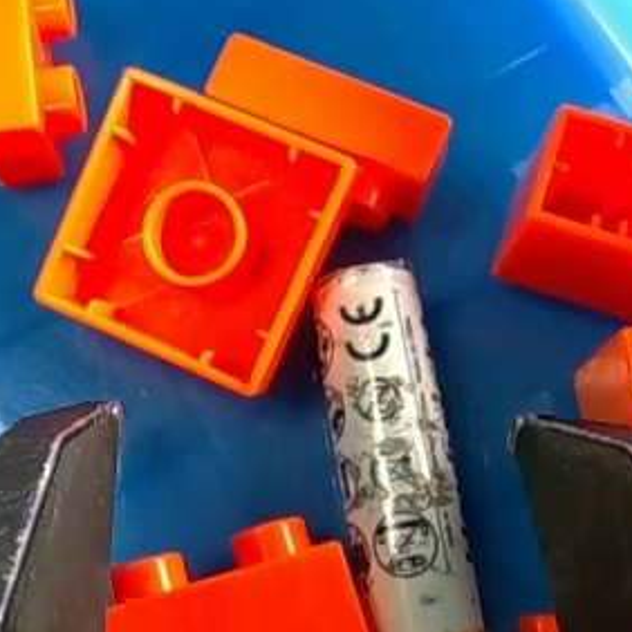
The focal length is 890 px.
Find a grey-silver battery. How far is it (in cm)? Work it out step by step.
Position in the image: (402, 456)
Edges: (336, 471), (448, 450)
Size in pixels = √((448 - 336)² + (471 - 450)²) = 114 px
Actual size ≈ 1.6 cm
Depth = focal length · actual size / size in pixels = 890 · 1.6 / 114 = 12.5 cm
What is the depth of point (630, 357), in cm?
11.2
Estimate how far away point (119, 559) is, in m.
0.130
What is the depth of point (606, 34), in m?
0.146
